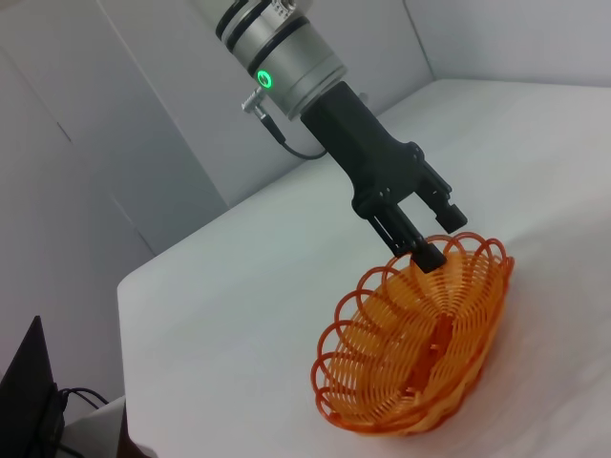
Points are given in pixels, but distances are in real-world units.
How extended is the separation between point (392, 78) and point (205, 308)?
1.741 feet

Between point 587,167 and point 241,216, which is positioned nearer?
point 587,167

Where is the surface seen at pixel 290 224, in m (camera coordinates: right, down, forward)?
(-0.028, -0.007, 0.758)

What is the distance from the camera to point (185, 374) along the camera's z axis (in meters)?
0.569

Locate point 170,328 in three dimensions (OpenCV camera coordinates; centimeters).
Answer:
(-16.4, 11.4, 67.2)

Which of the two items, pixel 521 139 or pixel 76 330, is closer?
pixel 521 139

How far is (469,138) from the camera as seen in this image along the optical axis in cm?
70.6

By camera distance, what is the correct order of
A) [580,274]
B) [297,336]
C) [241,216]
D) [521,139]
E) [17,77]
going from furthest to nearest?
[17,77], [241,216], [521,139], [297,336], [580,274]

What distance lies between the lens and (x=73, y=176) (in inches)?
45.05

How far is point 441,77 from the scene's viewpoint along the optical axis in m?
0.970

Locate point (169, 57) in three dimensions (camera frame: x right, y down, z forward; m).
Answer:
(-0.210, -0.255, 0.859)

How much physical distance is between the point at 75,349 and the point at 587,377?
3.735ft

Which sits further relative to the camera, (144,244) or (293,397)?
(144,244)

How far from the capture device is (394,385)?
0.416 meters

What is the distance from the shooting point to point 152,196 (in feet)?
3.928

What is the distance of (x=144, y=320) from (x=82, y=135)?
541 mm

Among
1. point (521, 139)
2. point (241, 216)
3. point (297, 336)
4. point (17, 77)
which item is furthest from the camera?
point (17, 77)

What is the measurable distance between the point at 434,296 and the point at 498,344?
0.074m

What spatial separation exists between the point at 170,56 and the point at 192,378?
0.509 meters

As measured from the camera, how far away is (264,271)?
67.5 cm

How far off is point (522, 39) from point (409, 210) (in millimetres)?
289

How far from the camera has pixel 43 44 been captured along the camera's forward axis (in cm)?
105.6

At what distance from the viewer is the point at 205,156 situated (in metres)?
0.916
